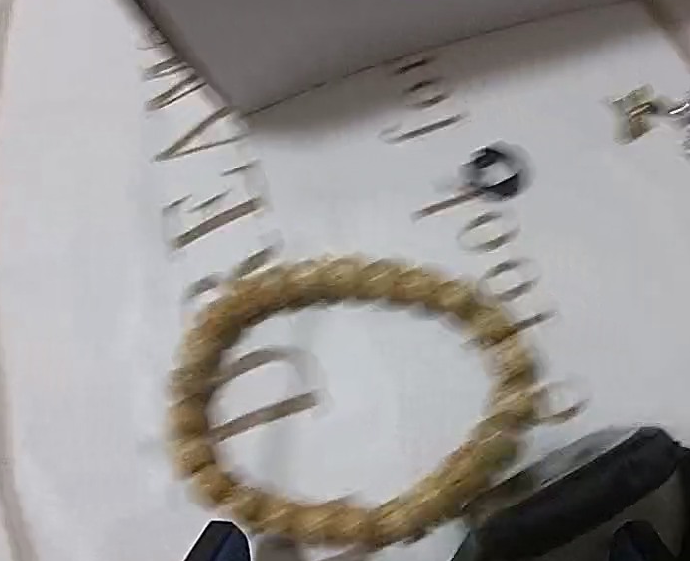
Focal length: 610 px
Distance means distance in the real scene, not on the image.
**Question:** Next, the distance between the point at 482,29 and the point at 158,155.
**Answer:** Approximately 9.8 cm

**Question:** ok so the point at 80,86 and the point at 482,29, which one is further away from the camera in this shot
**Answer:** The point at 80,86

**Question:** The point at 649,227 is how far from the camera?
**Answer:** Approximately 12.8 cm

